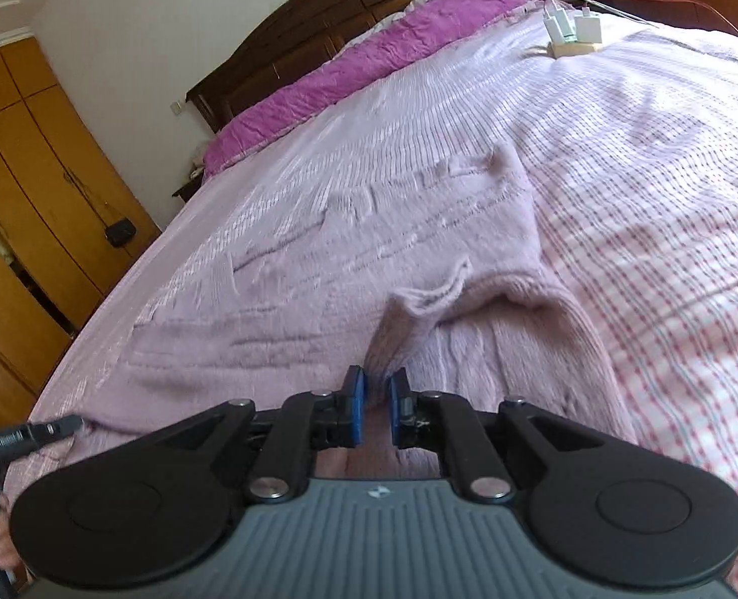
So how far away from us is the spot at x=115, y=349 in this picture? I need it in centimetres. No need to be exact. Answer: 48
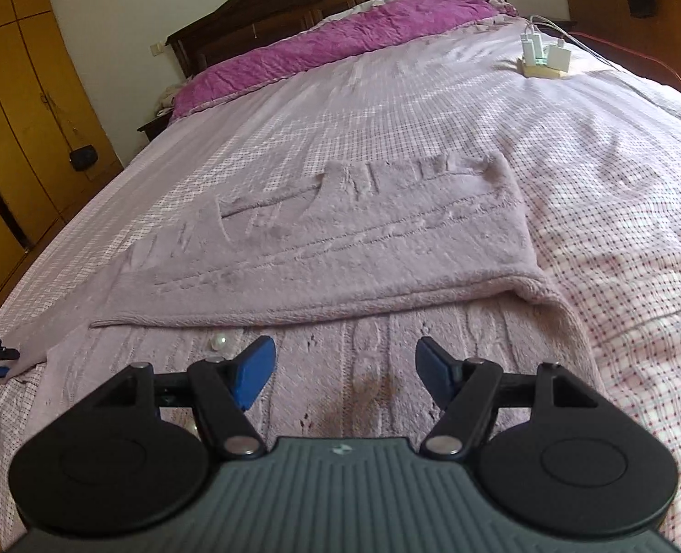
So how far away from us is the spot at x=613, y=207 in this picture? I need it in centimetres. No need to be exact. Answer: 21
